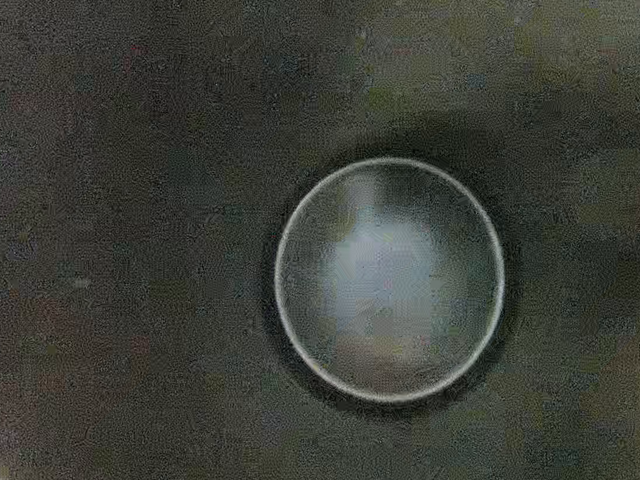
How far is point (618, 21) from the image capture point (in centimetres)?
5.9

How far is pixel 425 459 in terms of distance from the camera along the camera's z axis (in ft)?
0.30

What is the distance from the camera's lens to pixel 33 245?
2.53 inches

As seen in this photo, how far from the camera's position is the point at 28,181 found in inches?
2.50
